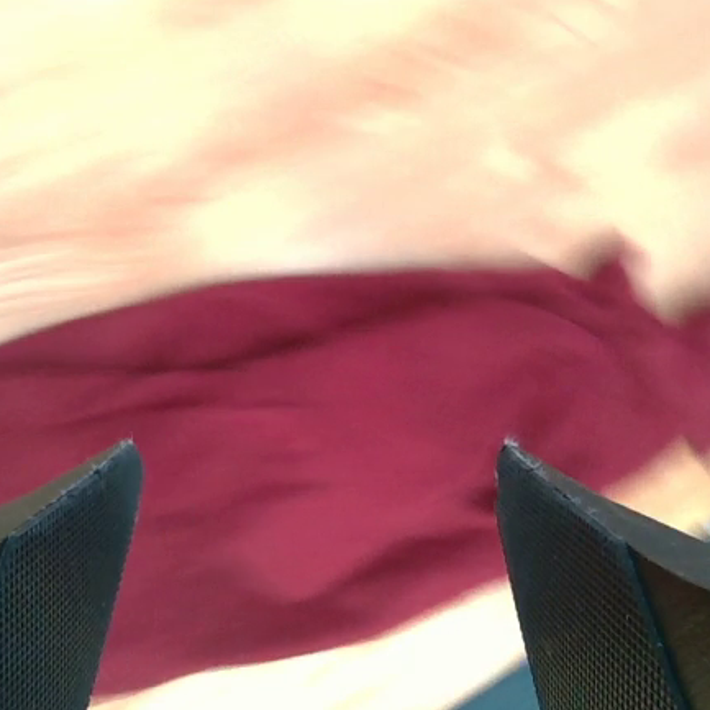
In the direction the gripper is pointing, how far off is the cloth located at <318, 422>? Use cm. Reply in plain English. Along the tool axis, the cloth located at <318, 422> sits beyond the tool tip by 11.2 centimetres.
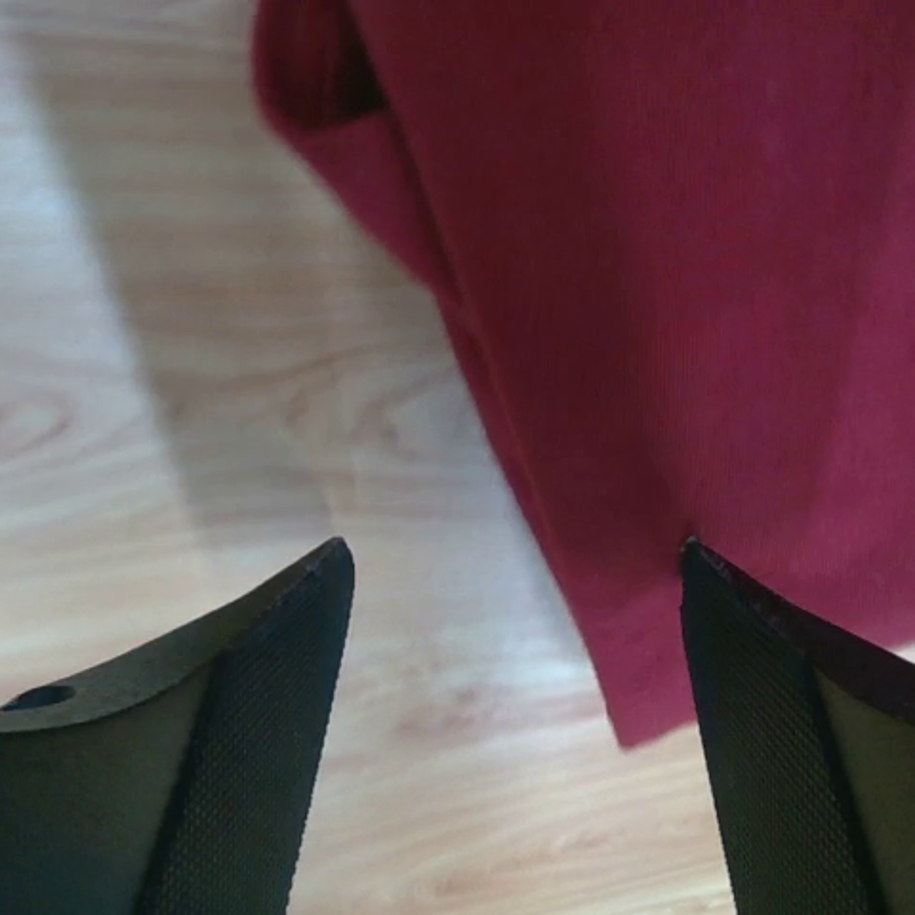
In the direction the gripper is pointing, how far off is the red cloth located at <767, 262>? Use cm. Reply in plain English. Along the tool axis, the red cloth sits beyond the tool tip by 2.7 centimetres.
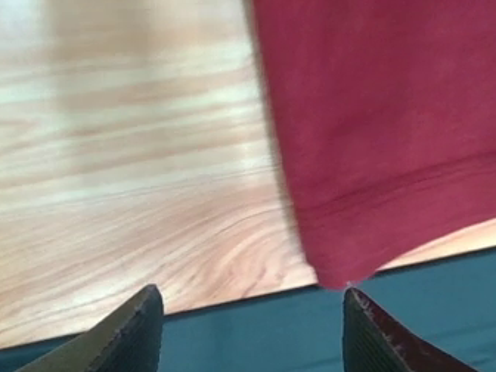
In the direction the gripper is pointing, how far off is the red cloth located at <489, 40>? Use cm. Reply in plain English. Along the tool axis, the red cloth located at <489, 40> sits beyond the tool tip by 7.5 centimetres.
